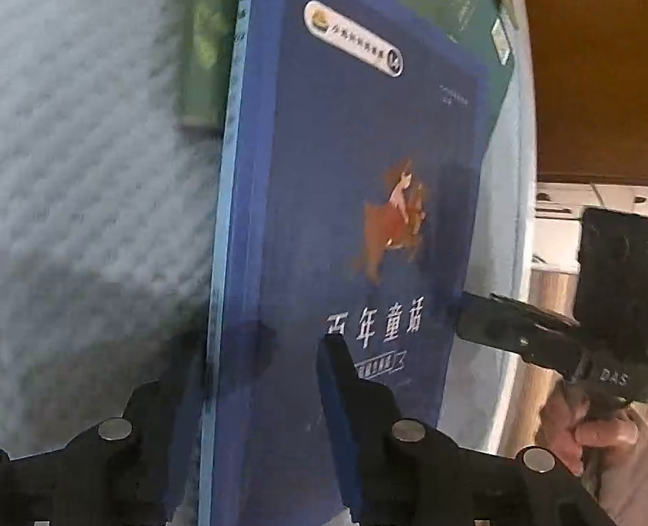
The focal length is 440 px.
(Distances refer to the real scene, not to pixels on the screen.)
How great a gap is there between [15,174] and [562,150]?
59.5 centimetres

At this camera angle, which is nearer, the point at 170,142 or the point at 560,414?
the point at 170,142

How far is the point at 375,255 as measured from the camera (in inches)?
6.92

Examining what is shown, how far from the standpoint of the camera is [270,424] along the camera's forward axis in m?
0.144

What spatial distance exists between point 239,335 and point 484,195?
22.9cm

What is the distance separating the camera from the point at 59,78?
0.286 ft

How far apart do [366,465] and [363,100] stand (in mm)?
125

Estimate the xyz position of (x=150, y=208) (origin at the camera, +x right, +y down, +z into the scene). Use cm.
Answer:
(-4.7, -1.5, 11.3)

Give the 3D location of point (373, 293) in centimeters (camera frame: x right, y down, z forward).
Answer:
(2.0, 1.2, 17.9)

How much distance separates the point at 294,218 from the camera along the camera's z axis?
137 millimetres

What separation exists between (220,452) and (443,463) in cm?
8.0

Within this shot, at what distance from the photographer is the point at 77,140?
0.309 ft

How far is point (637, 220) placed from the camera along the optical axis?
0.736 feet

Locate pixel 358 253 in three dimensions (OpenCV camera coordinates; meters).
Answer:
(0.013, -0.004, 0.166)

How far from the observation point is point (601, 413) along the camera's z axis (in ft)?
0.813

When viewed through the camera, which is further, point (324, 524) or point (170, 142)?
point (324, 524)

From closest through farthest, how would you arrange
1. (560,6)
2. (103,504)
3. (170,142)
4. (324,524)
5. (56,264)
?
(103,504), (56,264), (170,142), (324,524), (560,6)

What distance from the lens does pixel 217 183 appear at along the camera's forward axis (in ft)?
0.425

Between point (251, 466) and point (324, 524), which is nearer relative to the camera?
point (251, 466)

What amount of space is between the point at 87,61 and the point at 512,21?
402 millimetres

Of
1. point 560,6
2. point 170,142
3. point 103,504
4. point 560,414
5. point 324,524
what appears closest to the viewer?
point 103,504

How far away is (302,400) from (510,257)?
0.277m

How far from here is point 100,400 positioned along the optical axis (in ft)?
0.350
